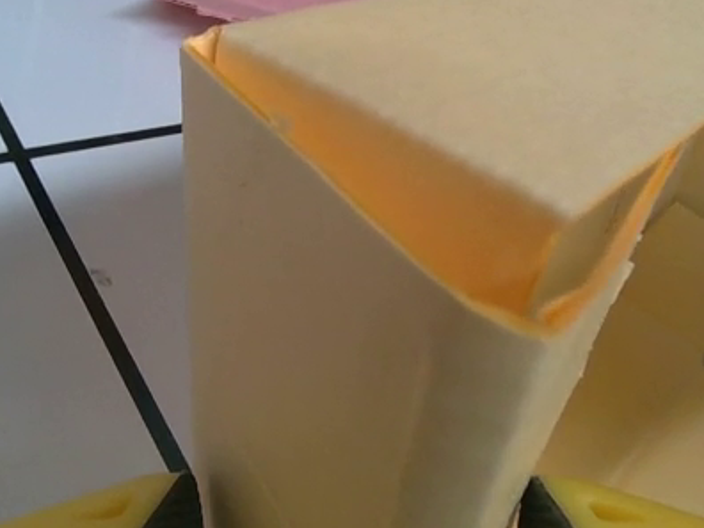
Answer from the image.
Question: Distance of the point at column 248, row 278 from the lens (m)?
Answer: 0.071 m.

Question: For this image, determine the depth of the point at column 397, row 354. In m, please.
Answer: 0.057 m.

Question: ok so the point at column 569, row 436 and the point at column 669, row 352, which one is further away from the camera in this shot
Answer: The point at column 669, row 352.

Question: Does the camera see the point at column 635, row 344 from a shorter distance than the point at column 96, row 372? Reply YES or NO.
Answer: NO.

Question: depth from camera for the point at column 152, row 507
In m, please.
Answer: 0.080 m.

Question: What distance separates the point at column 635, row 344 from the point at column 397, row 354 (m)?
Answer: 0.167 m.

